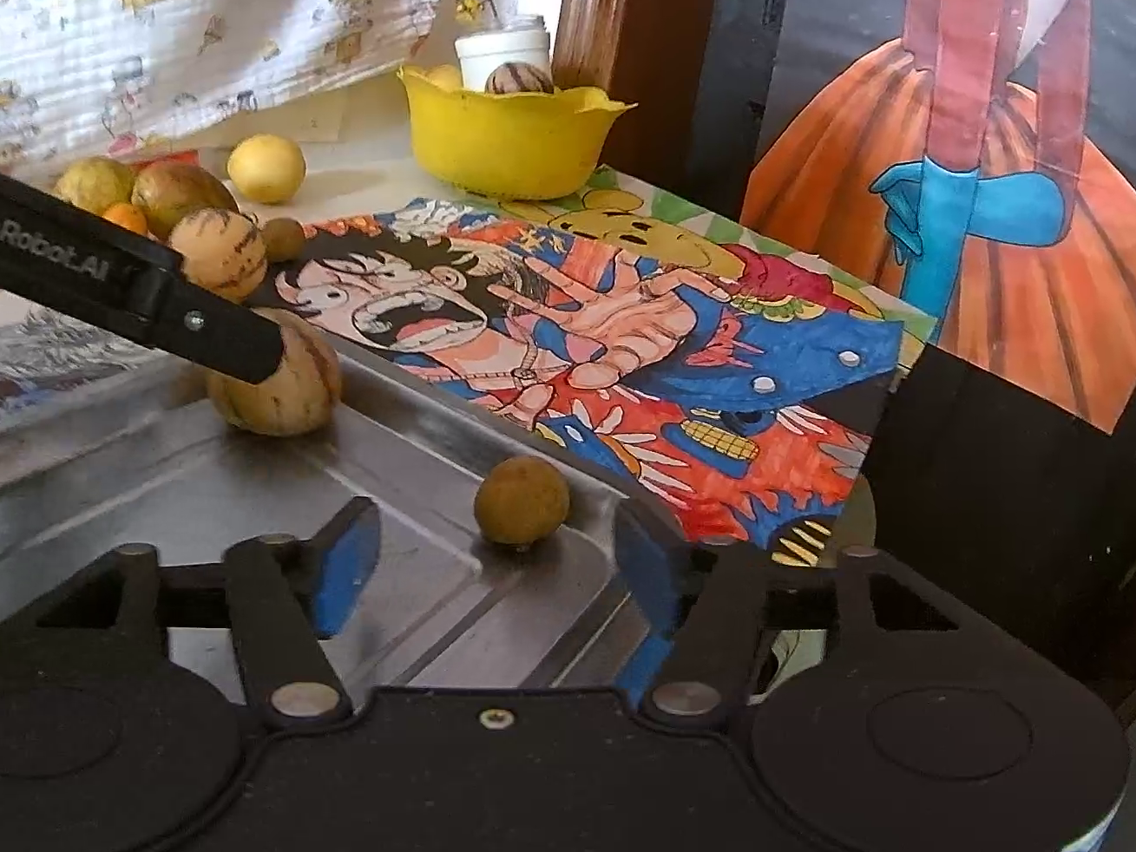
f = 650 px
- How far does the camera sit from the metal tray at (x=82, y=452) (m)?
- 0.196 m
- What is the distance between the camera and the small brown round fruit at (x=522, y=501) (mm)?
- 185 mm
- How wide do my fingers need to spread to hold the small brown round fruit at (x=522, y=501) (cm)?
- 3.0 cm
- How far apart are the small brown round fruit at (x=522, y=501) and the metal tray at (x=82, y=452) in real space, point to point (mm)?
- 155 mm
